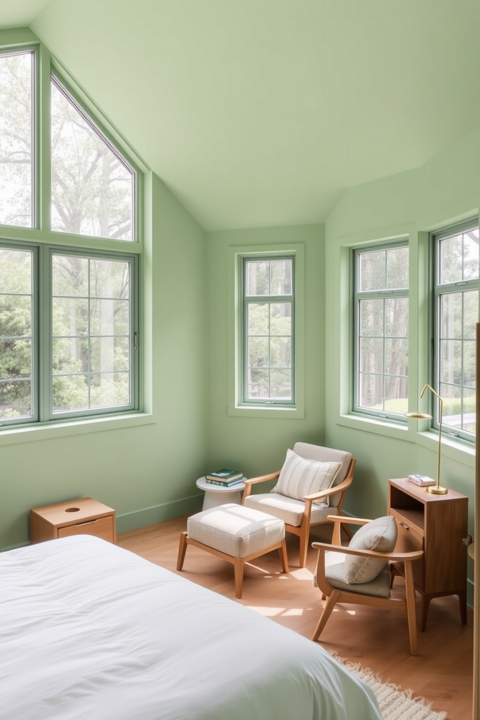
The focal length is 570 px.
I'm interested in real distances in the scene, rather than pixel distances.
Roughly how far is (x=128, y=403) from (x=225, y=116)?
8.46 ft

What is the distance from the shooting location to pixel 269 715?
171cm

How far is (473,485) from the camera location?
3.54 m

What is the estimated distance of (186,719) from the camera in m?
1.58

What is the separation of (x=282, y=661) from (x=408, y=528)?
1.94 m

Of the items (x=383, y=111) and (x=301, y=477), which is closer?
(x=383, y=111)

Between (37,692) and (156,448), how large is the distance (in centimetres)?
353

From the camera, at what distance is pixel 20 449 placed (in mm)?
4277

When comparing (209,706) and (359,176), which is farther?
(359,176)

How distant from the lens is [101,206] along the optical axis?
4.91 metres

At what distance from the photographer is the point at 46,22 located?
13.9ft

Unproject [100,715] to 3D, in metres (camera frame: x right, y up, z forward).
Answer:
(-0.39, -0.98, 1.56)

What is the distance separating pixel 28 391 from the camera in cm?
452

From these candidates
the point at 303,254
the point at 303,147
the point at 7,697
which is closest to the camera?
the point at 7,697

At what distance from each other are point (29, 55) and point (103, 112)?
0.67 meters

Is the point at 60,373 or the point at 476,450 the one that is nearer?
the point at 476,450

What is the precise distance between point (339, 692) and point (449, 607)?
1972mm

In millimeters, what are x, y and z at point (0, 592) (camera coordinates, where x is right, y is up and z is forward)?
(-992, -964, 2346)

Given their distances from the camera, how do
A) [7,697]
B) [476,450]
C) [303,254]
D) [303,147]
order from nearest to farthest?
[7,697] < [476,450] < [303,147] < [303,254]

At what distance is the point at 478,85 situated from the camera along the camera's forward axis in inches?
129

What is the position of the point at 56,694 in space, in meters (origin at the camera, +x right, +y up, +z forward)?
(-0.54, -0.98, 1.65)

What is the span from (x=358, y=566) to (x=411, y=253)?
2.33 m

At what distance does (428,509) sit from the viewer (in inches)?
131
